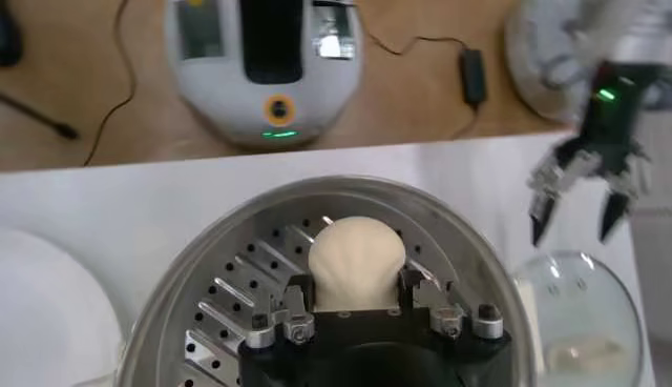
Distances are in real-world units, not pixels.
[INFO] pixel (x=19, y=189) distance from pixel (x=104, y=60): 89.2 cm
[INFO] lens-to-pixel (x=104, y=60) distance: 106.6 cm
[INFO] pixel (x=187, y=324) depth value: 28.0 cm
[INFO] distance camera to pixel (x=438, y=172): 51.6 cm
